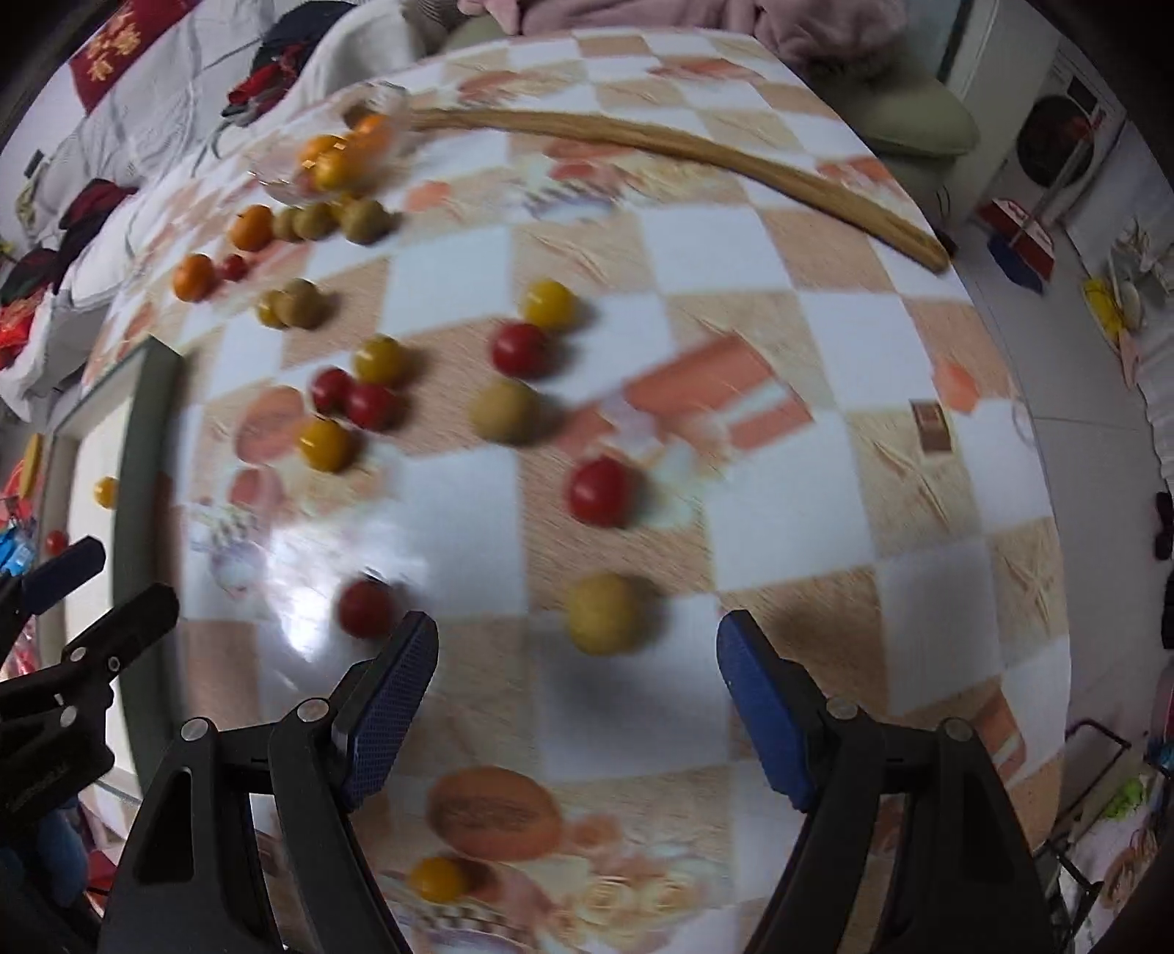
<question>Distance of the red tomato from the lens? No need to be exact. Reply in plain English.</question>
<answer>Roughly 14 cm from the viewpoint.</answer>
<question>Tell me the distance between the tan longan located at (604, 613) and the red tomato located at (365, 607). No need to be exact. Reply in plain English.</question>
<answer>That's roughly 8 cm.</answer>
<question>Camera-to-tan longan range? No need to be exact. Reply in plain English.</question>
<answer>The depth is 13 cm.</answer>
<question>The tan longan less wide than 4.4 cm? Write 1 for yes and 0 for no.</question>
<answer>1</answer>
